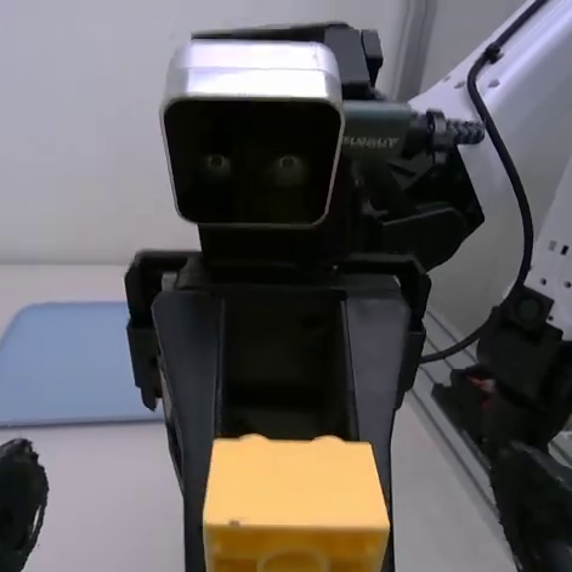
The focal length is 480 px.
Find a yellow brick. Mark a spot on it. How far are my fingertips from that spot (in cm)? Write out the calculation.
Where the fingertips would meet: at (264, 468), depth ≈ 9.5 cm
Yellow brick: at (295, 509), depth ≈ 8.2 cm
Forward = object depth - fingertip depth = 8.2 - 9.5 = -1.3 cm
Right of the fingertips ≈ 0.5 cm
Down from the fingertips ≈ 0.2 cm
Distance = √(forward² + right² + down²) = √((-1.3)² + 0.5² + 0.2²) = 1.4 cm
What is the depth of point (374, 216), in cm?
23.0
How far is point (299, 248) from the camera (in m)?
0.160
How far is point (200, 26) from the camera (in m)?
0.754
